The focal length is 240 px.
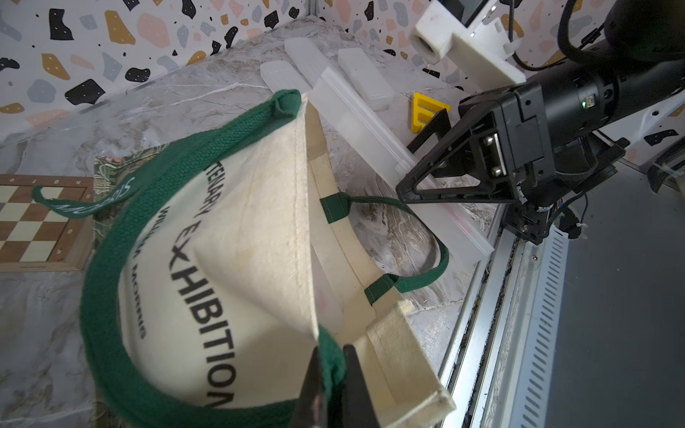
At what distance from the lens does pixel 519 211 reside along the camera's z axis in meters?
0.441

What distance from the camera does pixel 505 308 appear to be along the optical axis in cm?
36.4

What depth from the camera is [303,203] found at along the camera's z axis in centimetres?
11.6

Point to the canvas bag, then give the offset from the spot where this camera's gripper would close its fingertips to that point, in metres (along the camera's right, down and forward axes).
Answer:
(240, 222), offset (-0.049, -0.051, 0.025)

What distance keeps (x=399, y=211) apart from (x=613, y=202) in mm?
499

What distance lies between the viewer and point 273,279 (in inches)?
3.90

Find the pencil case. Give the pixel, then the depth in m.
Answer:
(370, 137), 0.227 m

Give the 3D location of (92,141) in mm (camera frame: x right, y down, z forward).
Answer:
(-409, -127, 401)

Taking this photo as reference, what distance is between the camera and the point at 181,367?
112 mm

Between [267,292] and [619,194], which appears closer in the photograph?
[267,292]

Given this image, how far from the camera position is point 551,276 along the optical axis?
401 mm

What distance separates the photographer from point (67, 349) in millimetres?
262

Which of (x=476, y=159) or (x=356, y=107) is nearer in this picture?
(x=476, y=159)

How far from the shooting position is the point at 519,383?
1.025ft

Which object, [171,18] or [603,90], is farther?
[171,18]

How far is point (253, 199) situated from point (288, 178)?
0.071ft

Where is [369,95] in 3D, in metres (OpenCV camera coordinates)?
(0.074, -0.288, 0.581)

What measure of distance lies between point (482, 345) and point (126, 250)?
15.93 inches

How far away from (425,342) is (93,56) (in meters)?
0.717
